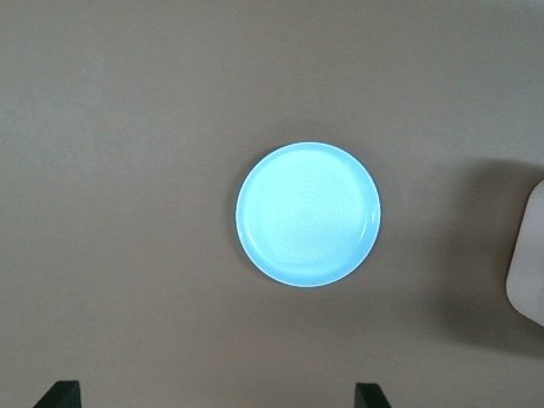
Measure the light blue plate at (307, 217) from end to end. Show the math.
True size ≈ 18.6 cm
Edges: (308, 142), (308, 286)
Size in the image = 286 - 142 = 144 px
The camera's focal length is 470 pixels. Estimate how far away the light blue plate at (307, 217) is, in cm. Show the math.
Depth = focal length · true size / size in the image = 470 · 18.6 / 144 = 60.7 cm
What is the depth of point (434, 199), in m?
0.617
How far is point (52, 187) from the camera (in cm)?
59.9
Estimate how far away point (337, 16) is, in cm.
58.5
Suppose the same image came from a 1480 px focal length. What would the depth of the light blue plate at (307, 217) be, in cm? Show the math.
Depth = focal length · true size / size in the image = 1480 · 18.6 / 144 = 191.2 cm
